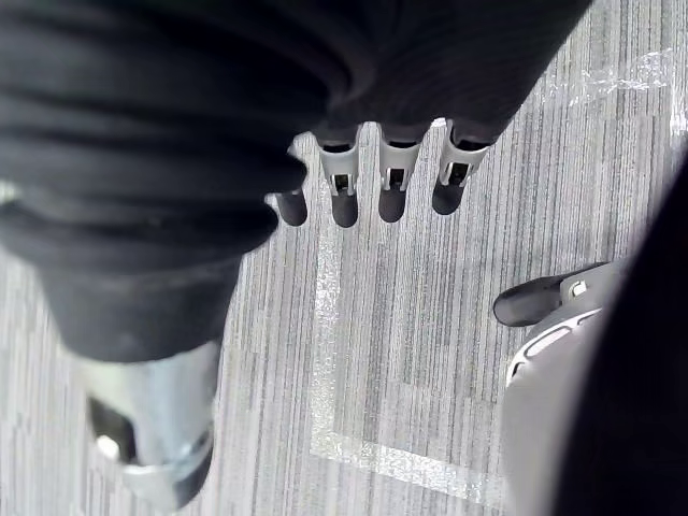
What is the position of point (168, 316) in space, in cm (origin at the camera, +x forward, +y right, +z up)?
(6.2, -3.2, -0.9)

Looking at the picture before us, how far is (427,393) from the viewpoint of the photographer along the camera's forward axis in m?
0.537

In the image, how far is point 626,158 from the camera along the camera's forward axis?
1.486 feet

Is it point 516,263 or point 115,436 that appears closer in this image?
point 115,436

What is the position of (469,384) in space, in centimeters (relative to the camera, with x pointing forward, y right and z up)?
(51.3, 21.1, -18.0)

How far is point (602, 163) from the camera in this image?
1.524 feet

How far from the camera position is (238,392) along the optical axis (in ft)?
2.163

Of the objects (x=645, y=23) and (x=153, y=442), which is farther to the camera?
(x=645, y=23)

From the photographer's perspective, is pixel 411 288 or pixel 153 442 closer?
pixel 153 442

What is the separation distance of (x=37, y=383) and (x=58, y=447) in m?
0.195

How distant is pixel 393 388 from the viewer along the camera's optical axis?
0.559 meters

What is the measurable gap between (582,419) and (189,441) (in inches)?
9.58

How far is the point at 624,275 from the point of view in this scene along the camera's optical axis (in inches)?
11.81

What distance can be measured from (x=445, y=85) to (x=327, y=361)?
56.2 centimetres

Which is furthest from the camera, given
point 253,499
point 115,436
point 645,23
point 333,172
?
point 253,499

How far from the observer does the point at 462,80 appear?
0.077 m

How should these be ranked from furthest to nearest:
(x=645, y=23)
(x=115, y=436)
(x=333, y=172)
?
(x=645, y=23) → (x=333, y=172) → (x=115, y=436)

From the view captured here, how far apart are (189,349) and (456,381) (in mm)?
531

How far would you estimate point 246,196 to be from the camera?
6.2cm

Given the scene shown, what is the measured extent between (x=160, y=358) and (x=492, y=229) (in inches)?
21.24

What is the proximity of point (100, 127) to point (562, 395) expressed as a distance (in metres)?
0.270

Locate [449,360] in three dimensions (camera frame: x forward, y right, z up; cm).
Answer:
(52.7, 18.5, -14.6)

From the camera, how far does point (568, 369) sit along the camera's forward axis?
0.215 metres
